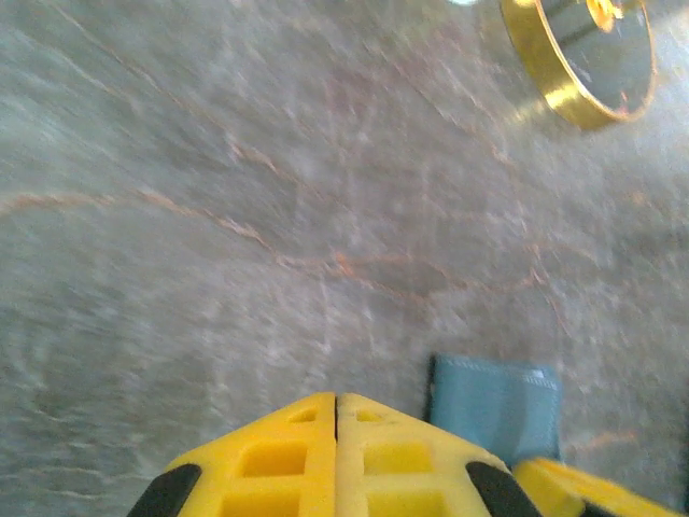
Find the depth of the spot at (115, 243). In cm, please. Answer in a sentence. The camera is separated from the spot at (115, 243) by 12.3 centimeters.
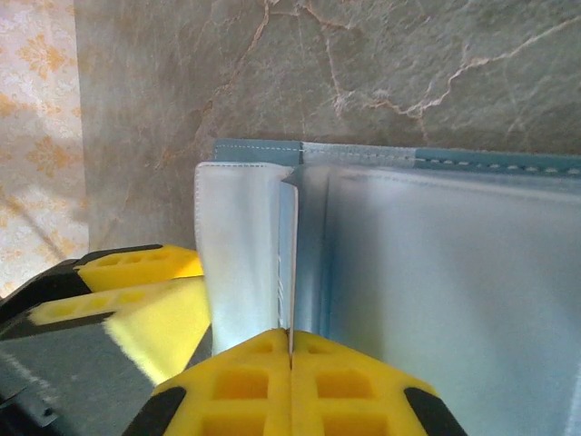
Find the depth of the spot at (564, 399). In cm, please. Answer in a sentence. The camera is separated from the spot at (564, 399) by 6.1 centimeters.
